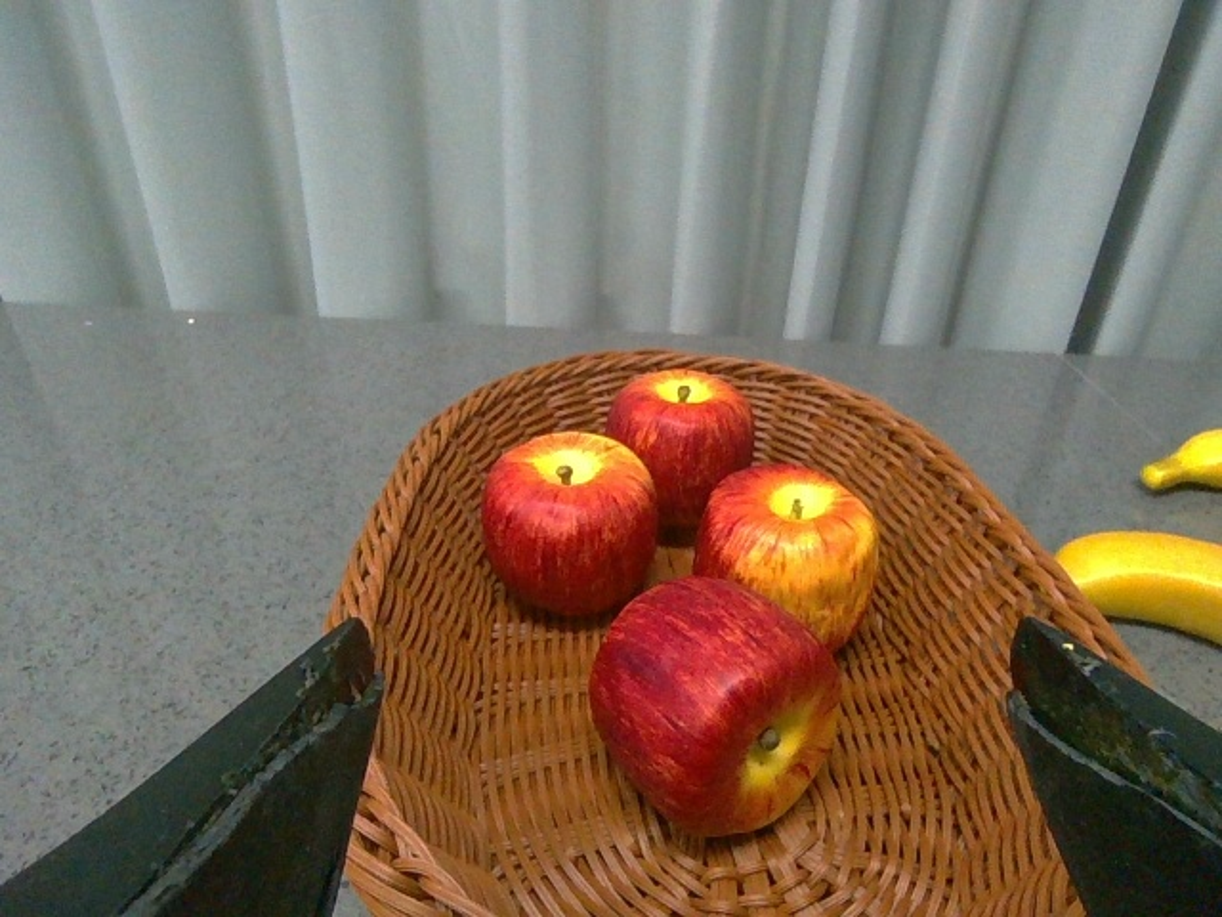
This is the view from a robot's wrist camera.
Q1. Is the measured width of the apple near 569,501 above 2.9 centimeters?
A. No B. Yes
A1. B

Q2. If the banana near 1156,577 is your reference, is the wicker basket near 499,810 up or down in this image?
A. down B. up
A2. A

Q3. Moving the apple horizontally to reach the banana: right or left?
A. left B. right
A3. B

